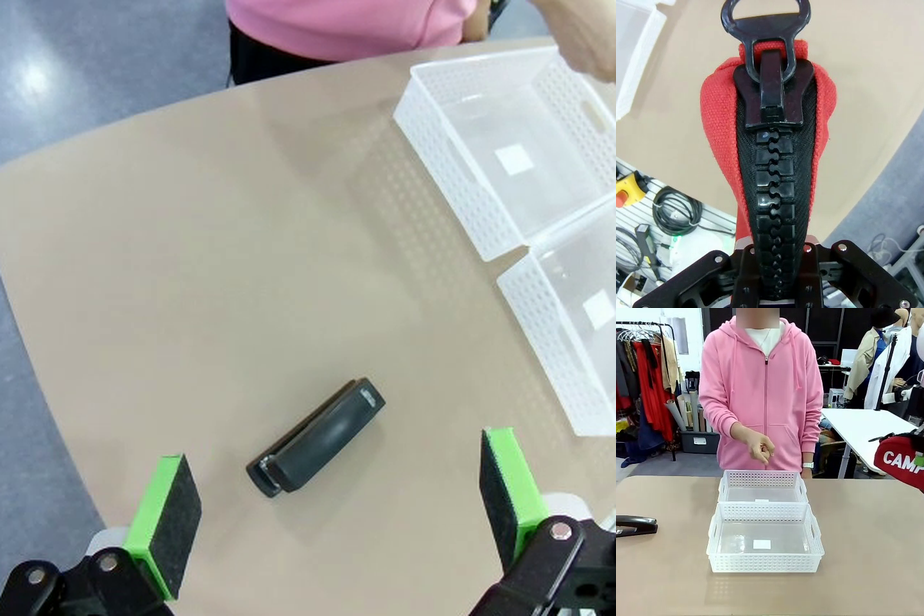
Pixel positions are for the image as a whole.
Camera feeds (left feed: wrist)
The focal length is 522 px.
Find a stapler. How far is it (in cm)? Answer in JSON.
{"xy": [318, 454], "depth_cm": 37.3}
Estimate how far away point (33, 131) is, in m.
1.40
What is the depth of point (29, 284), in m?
0.40
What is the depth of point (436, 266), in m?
0.51
